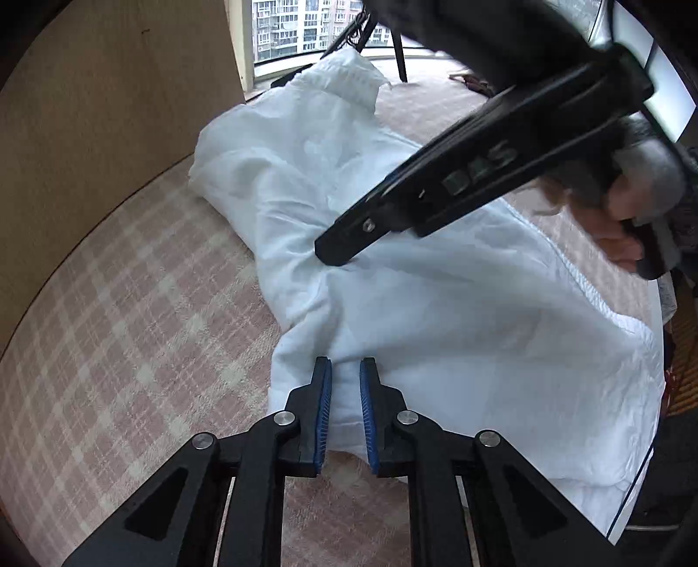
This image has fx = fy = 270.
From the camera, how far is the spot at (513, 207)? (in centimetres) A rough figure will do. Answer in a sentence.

The distance from the camera to the spot at (513, 207) is 22cm.

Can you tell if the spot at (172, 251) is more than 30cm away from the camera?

no

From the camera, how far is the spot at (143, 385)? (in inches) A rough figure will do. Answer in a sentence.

The camera is separated from the spot at (143, 385) by 5in.

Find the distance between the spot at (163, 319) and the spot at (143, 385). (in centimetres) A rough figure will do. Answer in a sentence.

Going straight from the spot at (163, 319) to the spot at (143, 385) covers 5cm.

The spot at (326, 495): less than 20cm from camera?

yes

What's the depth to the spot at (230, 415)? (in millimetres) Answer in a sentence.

The distance from the camera to the spot at (230, 415) is 125mm.

